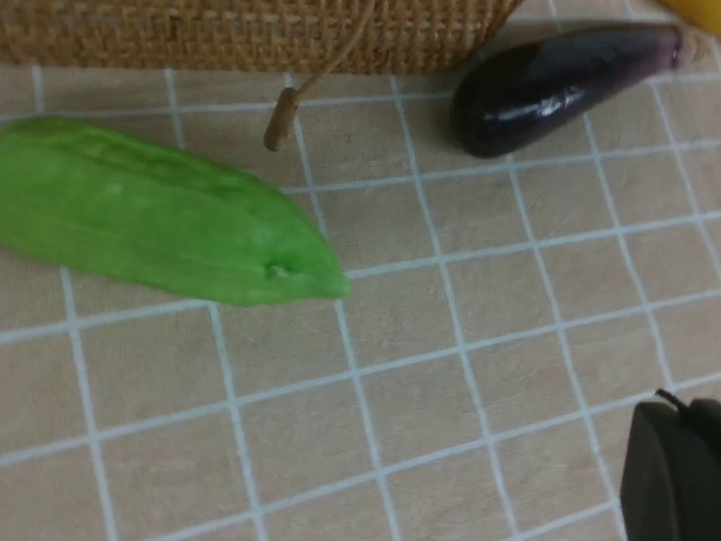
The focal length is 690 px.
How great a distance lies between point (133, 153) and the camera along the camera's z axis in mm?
239

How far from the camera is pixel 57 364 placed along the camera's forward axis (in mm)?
254

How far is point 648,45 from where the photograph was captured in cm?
33.2

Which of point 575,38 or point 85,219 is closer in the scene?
point 85,219

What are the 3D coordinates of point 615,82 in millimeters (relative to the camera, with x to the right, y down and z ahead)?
(120, -89, 323)

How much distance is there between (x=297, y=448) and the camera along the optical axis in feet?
0.874

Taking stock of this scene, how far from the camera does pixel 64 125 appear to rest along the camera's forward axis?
239 mm

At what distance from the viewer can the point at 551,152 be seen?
0.339 m

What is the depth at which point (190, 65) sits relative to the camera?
292 millimetres

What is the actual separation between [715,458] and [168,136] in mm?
246

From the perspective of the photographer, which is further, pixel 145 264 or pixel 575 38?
pixel 575 38

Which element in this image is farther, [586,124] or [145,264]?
[586,124]

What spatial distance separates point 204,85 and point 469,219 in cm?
12.8

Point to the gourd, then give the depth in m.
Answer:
(147, 216), 0.232 m

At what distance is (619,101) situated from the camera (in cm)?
36.1

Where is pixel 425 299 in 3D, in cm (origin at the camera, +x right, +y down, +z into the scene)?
(2.8, 1.2, 29.8)

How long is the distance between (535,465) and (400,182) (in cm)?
13.6
